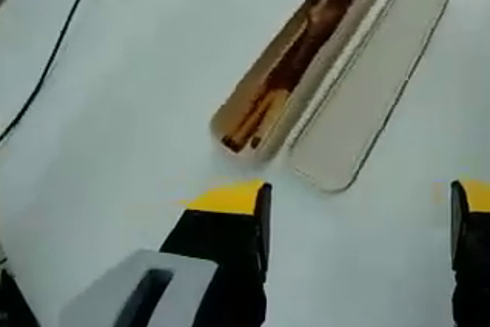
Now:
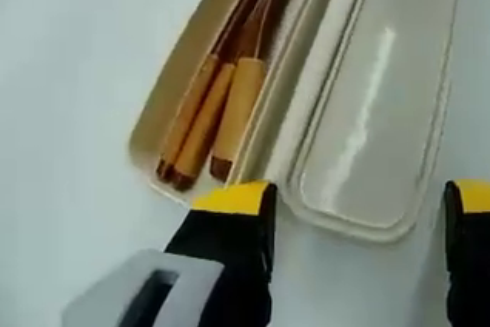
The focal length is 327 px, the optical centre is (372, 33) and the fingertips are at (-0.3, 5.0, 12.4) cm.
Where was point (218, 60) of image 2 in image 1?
[265, 89]
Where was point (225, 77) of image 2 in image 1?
[268, 98]
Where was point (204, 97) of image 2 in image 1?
[255, 106]
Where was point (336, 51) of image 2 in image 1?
[329, 91]
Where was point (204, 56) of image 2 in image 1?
[259, 83]
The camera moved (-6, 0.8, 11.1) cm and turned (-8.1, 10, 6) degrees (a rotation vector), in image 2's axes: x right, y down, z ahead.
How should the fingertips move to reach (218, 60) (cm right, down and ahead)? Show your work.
Match in image 1: (265, 89)
Lens distortion: too large to triangulate
Depth ≈ 14.0 cm
Right of the camera ≈ -7.2 cm
Down from the camera ≈ 1.3 cm
Offset = (right, down, depth) - fingertips = (-7.2, 1.3, 14.0) - (-0.3, 5.0, 12.4) = (-6.9, -3.7, 1.6) cm
Between the fingers? no
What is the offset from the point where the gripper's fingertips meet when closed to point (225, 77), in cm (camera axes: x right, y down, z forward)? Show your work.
Match in image 1: (268, 98)
Lens distortion: too large to triangulate
Depth ≈ 13.5 cm
Right of the camera ≈ -6.6 cm
Down from the camera ≈ 2.0 cm
Offset = (right, down, depth) - fingertips = (-6.6, 2.0, 13.5) - (-0.3, 5.0, 12.4) = (-6.3, -3.0, 1.1) cm
Between the fingers? no
